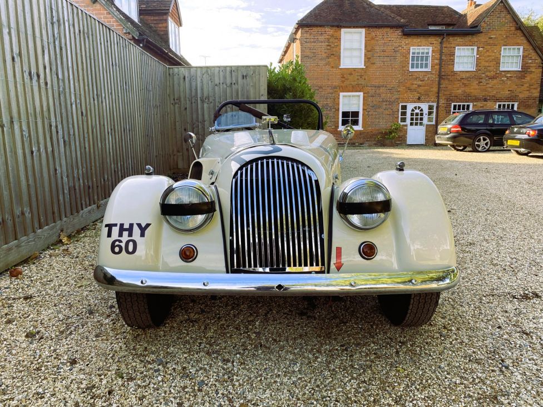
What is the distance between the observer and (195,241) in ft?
7.48

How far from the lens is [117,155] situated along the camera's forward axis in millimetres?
5910

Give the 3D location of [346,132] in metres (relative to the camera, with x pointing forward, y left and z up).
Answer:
(3.80, -0.74, 0.70)

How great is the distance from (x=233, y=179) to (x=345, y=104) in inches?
690

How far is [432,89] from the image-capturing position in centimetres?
1920

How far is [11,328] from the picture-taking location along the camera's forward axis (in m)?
2.59

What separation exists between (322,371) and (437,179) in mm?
7309

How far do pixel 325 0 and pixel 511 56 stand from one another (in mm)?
9767

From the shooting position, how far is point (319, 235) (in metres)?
2.33

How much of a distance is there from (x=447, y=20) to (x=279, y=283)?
2332cm

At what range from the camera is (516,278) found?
11.2 feet

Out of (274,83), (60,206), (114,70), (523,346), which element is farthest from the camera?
(274,83)

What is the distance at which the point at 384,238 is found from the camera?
2275 mm

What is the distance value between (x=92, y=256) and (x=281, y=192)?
2532mm

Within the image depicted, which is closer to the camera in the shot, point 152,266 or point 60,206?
point 152,266

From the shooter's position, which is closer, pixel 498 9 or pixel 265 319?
pixel 265 319

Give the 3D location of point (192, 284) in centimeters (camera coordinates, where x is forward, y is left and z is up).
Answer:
(204, 42, -43)

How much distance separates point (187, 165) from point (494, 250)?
675cm

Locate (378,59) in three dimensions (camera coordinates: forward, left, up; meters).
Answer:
(18.69, -5.19, 6.97)

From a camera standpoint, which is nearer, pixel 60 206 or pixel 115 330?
pixel 115 330

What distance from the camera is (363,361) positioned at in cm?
226

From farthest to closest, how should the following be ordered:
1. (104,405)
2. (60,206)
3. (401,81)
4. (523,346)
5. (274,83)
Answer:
(401,81) → (274,83) → (60,206) → (523,346) → (104,405)

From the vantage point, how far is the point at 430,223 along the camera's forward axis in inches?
90.7
